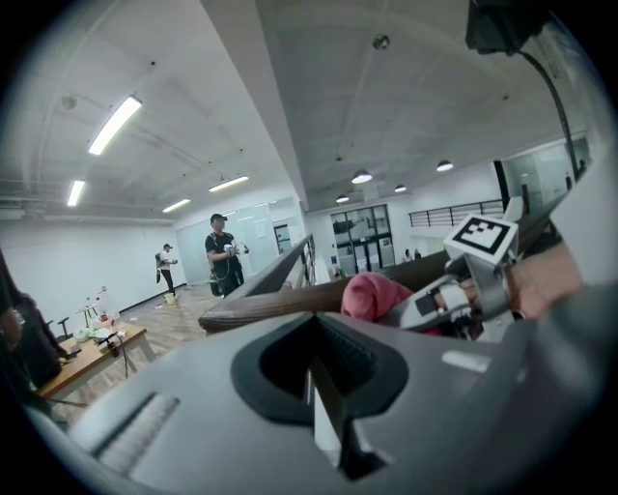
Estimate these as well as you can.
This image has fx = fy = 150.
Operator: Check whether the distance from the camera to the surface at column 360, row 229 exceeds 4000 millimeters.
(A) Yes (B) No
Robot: A
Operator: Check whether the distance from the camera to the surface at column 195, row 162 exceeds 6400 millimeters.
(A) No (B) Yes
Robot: A
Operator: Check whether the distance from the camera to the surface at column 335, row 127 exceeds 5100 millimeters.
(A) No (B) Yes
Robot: A
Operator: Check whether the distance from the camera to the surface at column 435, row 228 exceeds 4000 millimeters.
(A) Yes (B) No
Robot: A
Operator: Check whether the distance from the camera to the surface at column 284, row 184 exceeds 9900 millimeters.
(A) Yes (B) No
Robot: B
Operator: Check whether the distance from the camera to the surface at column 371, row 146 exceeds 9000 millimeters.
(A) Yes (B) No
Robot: B
